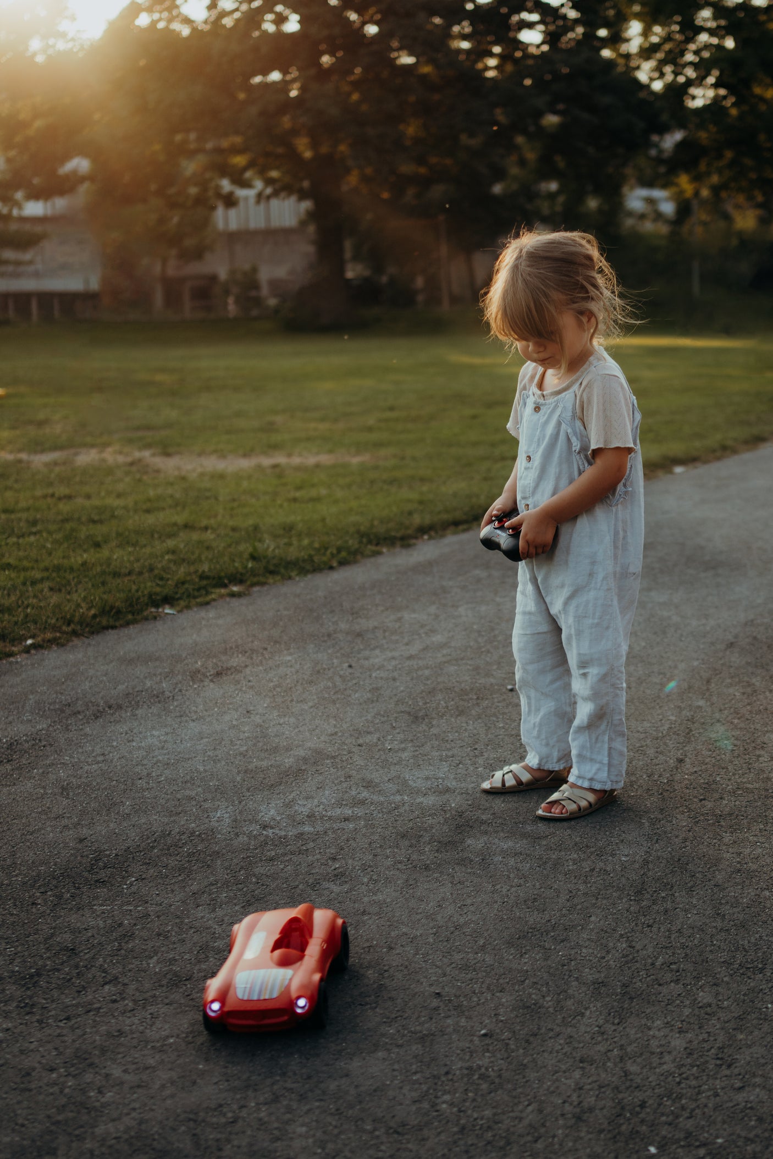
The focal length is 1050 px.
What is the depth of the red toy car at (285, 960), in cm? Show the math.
Endpoints: (220, 967), (346, 967)
Real size ≈ 25.9 cm
Size in pixels = 346 - 220 = 126 px
Depth = focal length * real size / size in pixels = 1050 * 25.9 / 126 = 215.8 cm
